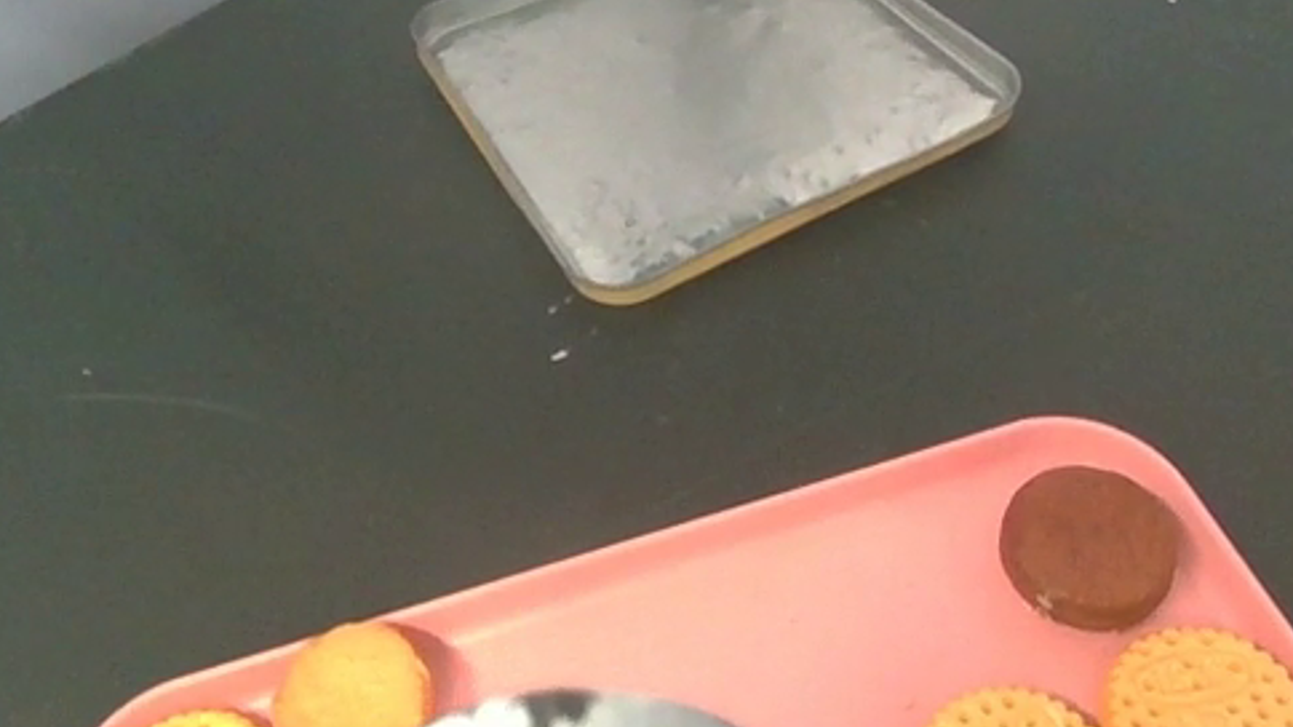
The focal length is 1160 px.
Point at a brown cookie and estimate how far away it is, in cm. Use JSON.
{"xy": [1091, 533], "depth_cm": 29.9}
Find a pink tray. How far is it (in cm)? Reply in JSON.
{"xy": [752, 613], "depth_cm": 31.0}
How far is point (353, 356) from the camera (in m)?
0.38
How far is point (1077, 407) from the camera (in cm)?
34.7
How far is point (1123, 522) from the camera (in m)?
0.30
